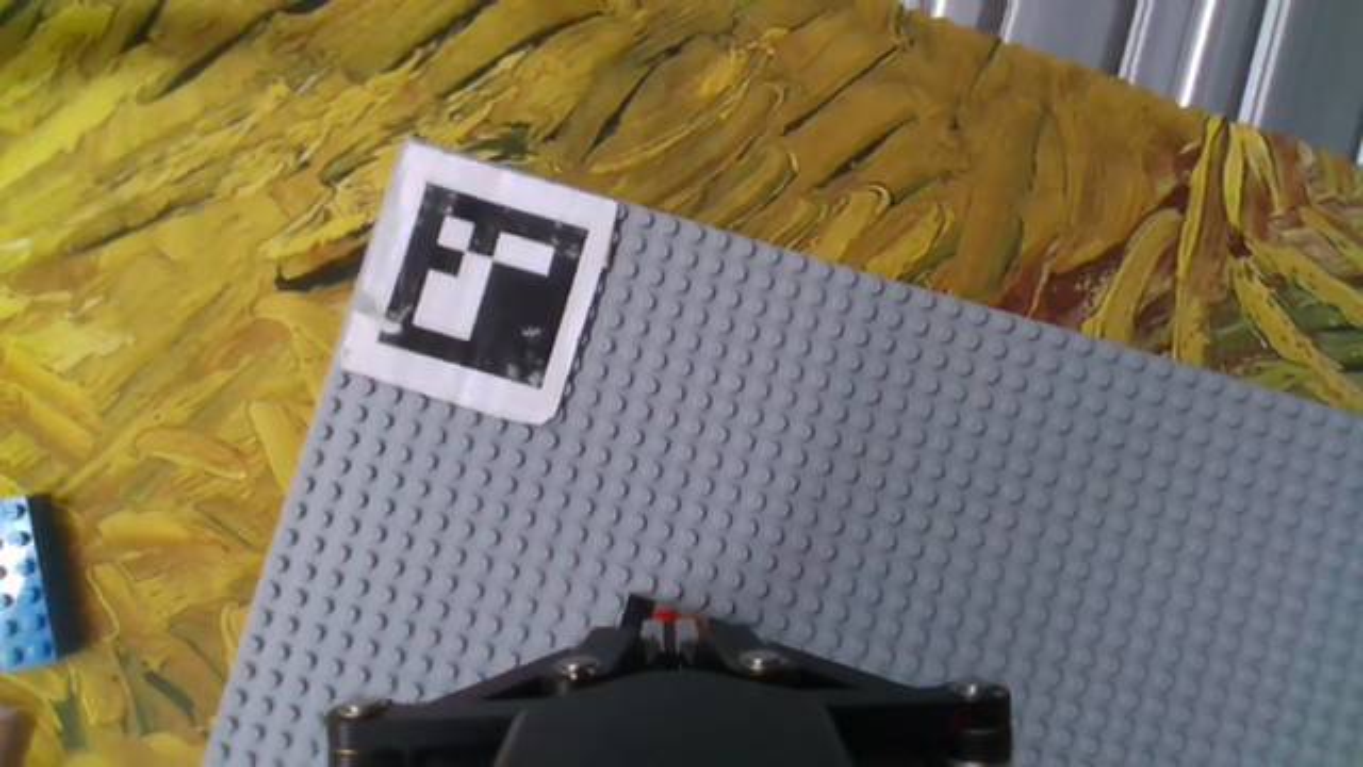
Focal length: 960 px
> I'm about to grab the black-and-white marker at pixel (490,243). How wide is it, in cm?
6.7
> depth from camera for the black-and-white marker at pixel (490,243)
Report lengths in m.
0.285
